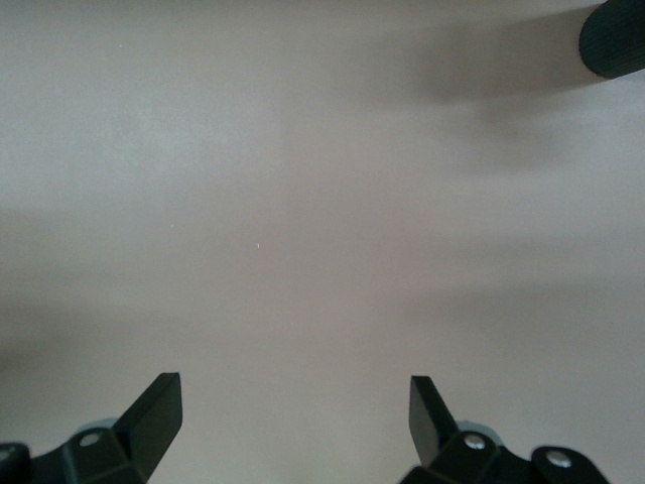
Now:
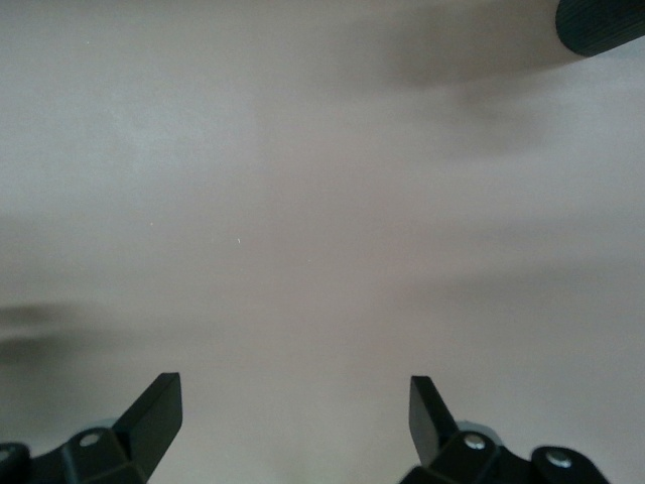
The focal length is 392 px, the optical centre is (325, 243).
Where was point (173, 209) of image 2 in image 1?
[195, 212]
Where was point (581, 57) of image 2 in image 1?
[602, 79]
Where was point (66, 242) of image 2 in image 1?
[86, 240]
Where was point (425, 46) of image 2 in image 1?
[450, 63]
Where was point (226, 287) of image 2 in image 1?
[242, 292]
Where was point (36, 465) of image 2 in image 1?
on the gripper
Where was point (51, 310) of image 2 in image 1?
[67, 307]
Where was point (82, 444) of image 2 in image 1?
on the gripper
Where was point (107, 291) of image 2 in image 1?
[124, 291]
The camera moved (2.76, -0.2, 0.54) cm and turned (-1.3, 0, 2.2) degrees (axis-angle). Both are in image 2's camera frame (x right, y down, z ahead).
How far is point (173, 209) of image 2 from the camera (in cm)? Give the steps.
Same point in image 1: (195, 212)
Lens distortion: small
Without the rotation = (195, 212) rotated by (1.3, 0, -2.2) degrees = (193, 208)
Disparity in x = 193 - 173 = 20 px
Pixels from centre = 193 - 325 = -132 px
Depth = (focal length * move right - pixels from centre * move ahead) / disparity = (392 * 2.76 - (-132) * 0.54) / 20 = (1081.92 - (-71.28)) / 20 = 1153.2 / 20 = 57.7 cm
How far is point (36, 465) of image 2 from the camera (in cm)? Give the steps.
Same point in image 1: it moves with the camera, so can't triangulate
Depth by eye ~ 10.5 cm
